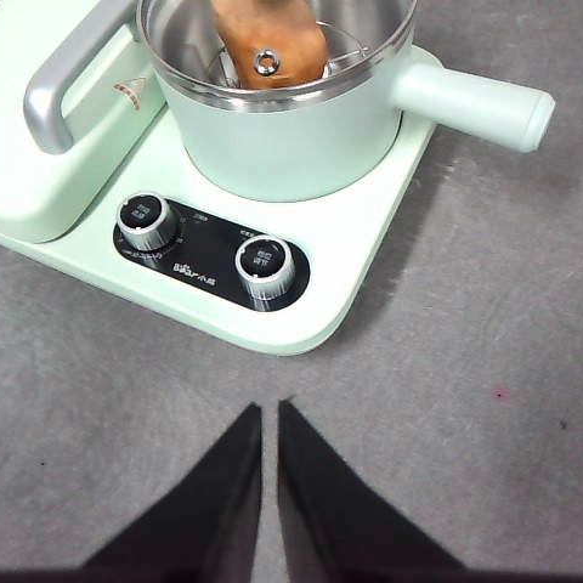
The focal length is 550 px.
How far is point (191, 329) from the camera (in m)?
0.38
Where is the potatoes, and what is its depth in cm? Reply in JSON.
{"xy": [264, 37], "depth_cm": 30.9}
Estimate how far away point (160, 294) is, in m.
0.33
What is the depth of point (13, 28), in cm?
42.4
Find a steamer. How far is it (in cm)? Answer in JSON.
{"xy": [294, 139], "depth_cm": 30.2}
